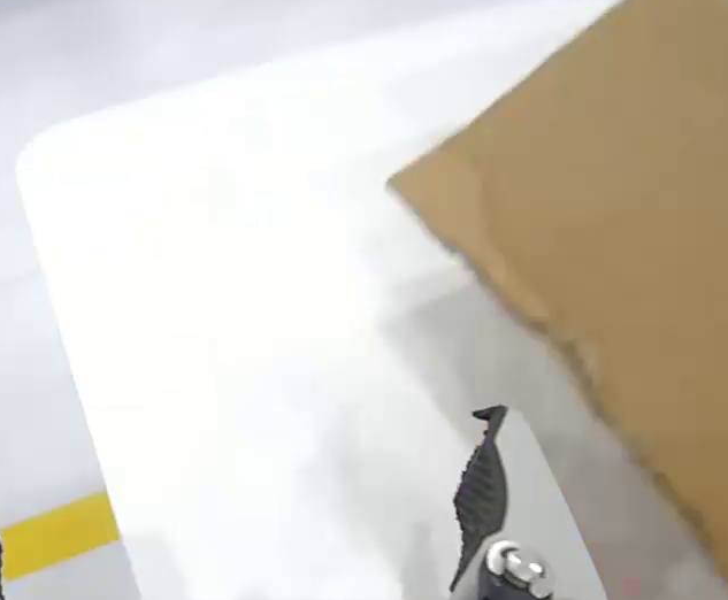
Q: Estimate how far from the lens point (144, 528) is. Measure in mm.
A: Roughly 214 millimeters from the viewpoint.
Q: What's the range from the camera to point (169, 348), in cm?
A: It's about 27.9 centimeters away.
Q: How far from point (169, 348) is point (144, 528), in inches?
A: I'd say 3.9 inches.
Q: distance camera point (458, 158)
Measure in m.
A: It's about 0.220 meters away.
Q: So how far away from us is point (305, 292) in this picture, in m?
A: Depth: 0.318 meters.
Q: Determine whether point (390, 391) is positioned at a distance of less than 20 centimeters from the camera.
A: no
